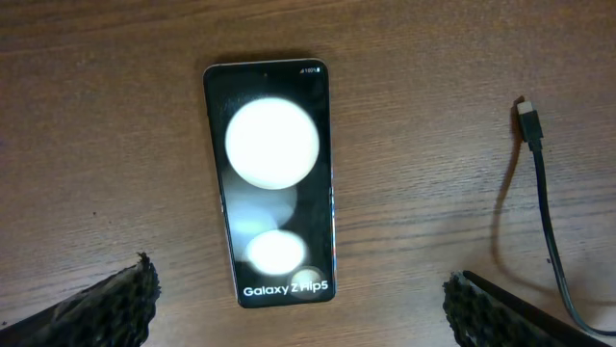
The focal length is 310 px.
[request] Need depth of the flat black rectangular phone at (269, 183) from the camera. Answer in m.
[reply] 0.199m.
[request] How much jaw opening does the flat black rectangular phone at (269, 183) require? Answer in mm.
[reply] 71mm.
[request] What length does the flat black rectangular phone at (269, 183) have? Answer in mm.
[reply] 165mm.
